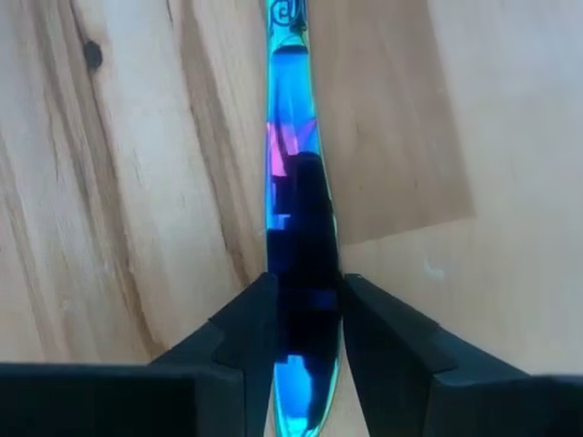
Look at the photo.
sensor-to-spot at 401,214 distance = 105 millimetres
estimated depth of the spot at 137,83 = 105 millimetres
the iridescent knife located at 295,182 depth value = 104 millimetres
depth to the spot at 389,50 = 102 millimetres
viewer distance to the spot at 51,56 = 106 millimetres
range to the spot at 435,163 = 104 millimetres
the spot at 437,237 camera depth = 105 millimetres
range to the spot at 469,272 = 105 millimetres
